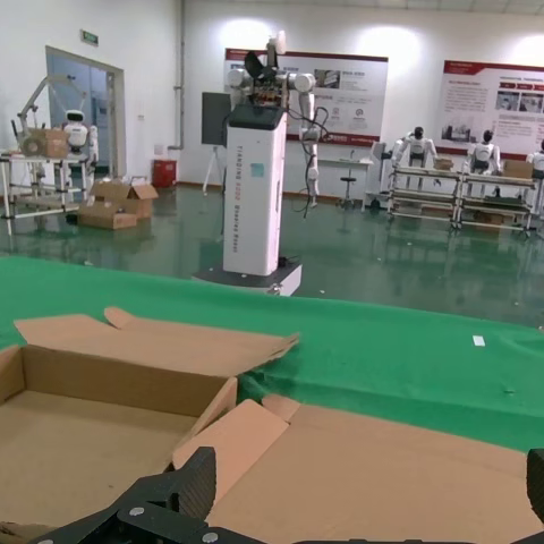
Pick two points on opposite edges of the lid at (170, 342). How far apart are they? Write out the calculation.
Physical size ≈ 30.5 cm
Edges: (23, 320), (274, 359)
Size in the image = sqrt((274 - 23)^2 + (359 - 320)^2) = 254 px
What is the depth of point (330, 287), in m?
3.457
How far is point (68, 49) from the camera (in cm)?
523.3
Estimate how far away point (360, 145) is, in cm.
669.7
